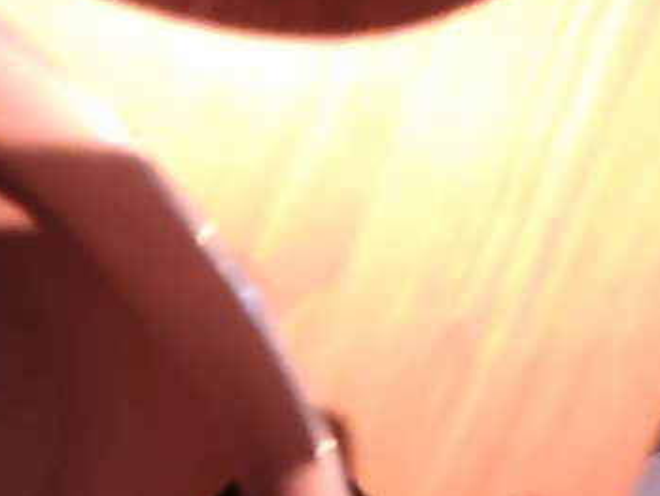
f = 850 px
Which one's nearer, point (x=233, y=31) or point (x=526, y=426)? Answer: point (x=233, y=31)
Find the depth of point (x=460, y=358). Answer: 20 cm
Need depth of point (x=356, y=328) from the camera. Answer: 19 cm
